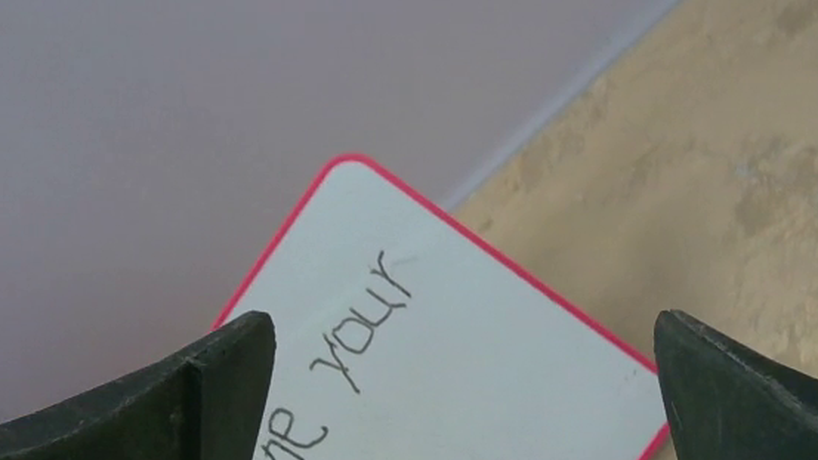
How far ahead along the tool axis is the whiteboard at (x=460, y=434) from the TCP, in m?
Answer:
0.099
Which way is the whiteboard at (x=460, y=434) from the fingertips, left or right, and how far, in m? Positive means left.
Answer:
+0.005
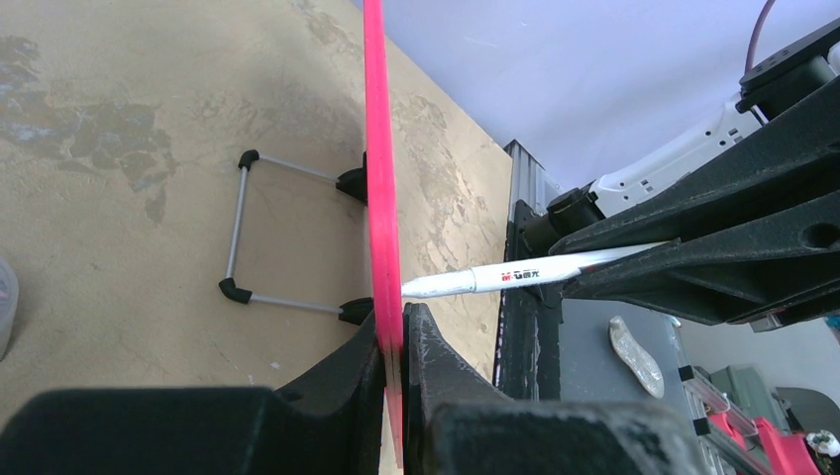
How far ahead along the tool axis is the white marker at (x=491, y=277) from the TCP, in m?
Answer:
0.014
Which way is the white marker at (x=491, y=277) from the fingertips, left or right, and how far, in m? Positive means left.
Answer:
-0.032
